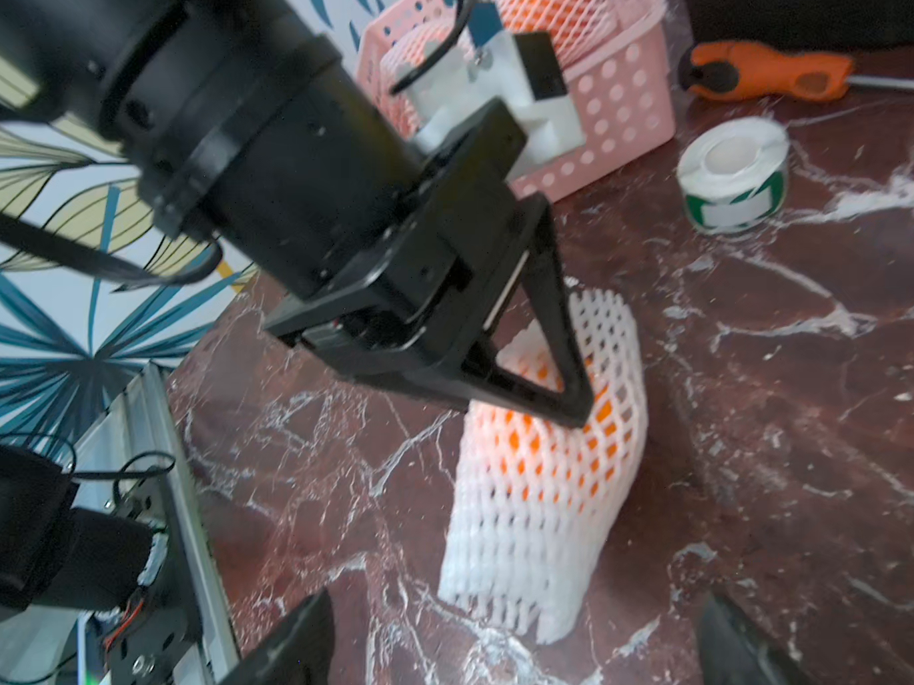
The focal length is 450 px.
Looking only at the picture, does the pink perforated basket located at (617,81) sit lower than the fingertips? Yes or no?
No
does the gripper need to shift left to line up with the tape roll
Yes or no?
No
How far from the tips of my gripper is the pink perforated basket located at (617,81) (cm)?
Approximately 27.4 centimeters
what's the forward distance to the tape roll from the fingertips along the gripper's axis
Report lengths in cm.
Approximately 19.9 centimeters
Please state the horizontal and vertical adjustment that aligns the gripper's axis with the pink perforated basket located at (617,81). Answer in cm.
6.1 centimeters right, then 10.7 centimeters up
